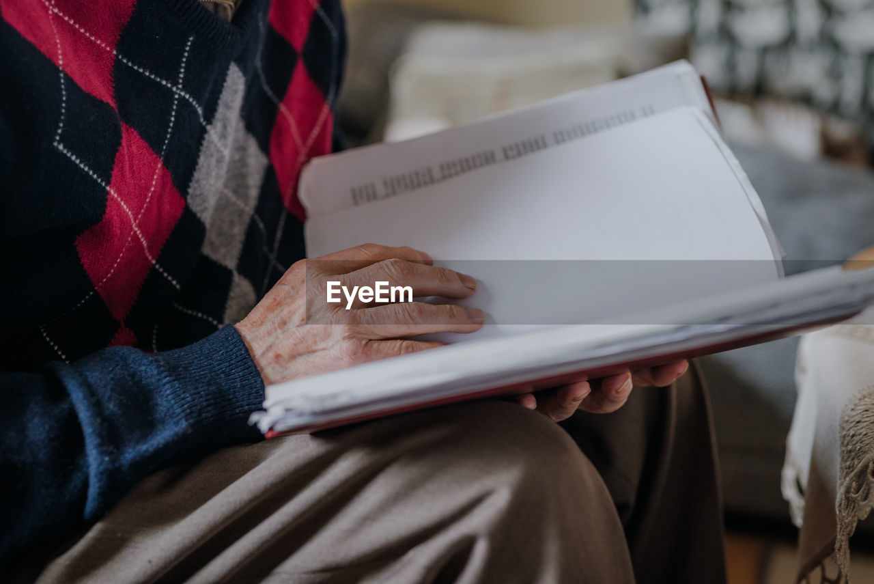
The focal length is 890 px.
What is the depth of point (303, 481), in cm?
48.0
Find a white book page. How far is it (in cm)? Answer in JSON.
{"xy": [581, 219], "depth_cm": 55.2}
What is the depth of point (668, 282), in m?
0.505
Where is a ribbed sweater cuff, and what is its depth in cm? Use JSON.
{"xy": [217, 387], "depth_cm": 48.8}
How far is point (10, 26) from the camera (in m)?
0.466
